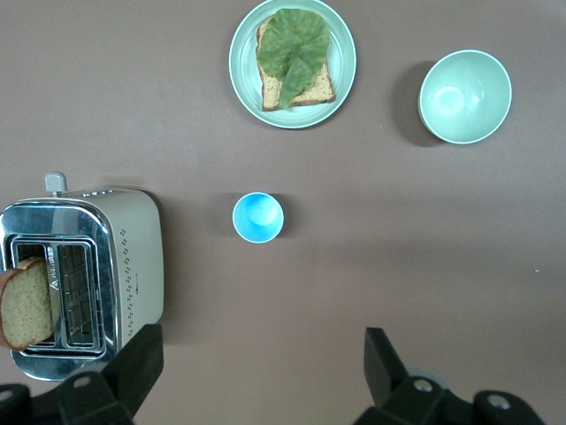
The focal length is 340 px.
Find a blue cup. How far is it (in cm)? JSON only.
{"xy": [258, 212], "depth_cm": 58.5}
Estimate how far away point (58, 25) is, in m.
0.554
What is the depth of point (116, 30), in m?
0.553
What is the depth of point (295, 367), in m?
0.642
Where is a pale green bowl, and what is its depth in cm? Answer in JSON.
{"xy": [464, 96], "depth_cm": 54.5}
